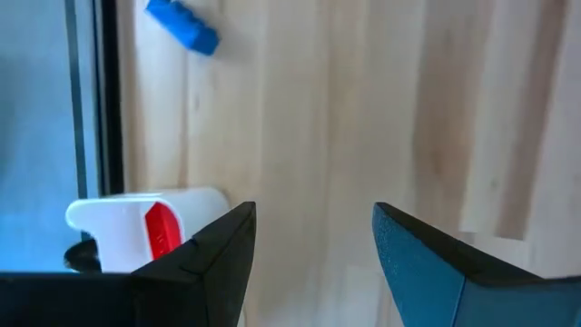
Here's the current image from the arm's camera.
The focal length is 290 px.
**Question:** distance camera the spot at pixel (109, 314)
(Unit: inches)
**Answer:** 1.4 in

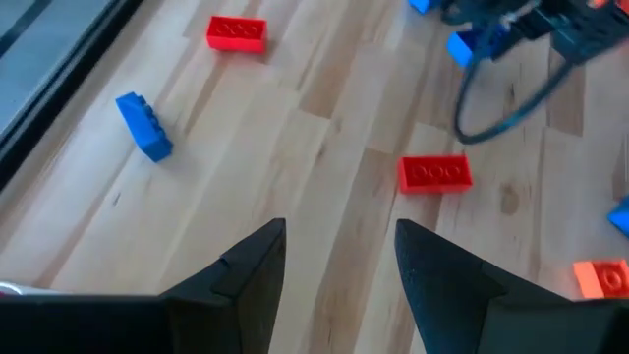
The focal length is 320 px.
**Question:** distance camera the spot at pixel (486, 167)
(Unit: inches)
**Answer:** 12.9 in

